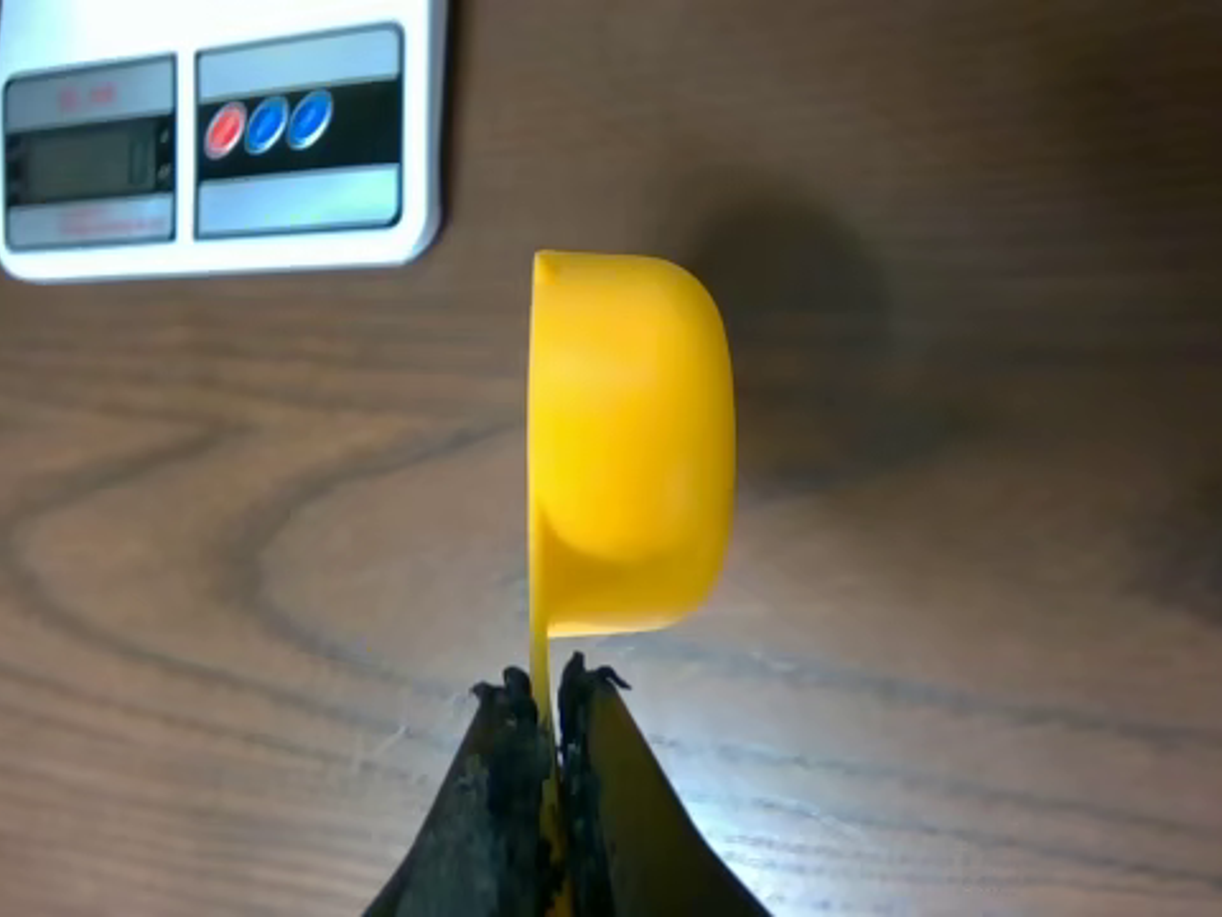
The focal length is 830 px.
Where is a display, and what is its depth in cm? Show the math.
Position in the image: (85, 161)
Endpoints: (85, 127), (92, 198)
Span in pixels = √((92 − 85)² + (198 − 127)²) = 71 px
True span ≈ 2.2 cm
Distance from the camera = focal length × true span ÷ span in pixels = 830 × 2.2 ÷ 71 = 25.7 cm
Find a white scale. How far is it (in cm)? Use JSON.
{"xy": [215, 126], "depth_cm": 23.6}
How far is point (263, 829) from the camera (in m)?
0.23
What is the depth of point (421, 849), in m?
0.07
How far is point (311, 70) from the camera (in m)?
0.23
